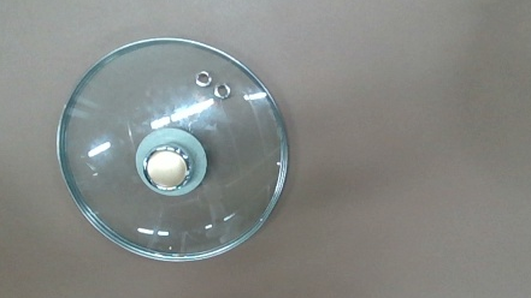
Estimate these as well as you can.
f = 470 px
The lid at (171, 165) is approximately 236 millimeters in width.
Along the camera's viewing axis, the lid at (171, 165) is 438 millimeters out.
